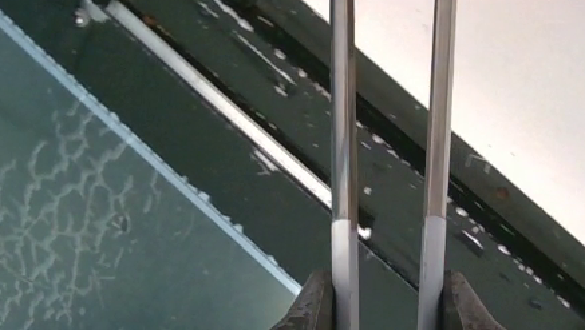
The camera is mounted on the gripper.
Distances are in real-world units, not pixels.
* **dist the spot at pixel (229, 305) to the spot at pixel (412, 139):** 19.0 cm
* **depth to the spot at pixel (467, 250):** 33.6 cm
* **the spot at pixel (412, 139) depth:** 34.4 cm
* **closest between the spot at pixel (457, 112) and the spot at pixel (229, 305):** the spot at pixel (457, 112)
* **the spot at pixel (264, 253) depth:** 40.8 cm
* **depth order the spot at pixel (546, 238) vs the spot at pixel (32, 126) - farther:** the spot at pixel (32, 126)
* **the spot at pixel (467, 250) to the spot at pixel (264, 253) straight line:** 14.4 cm
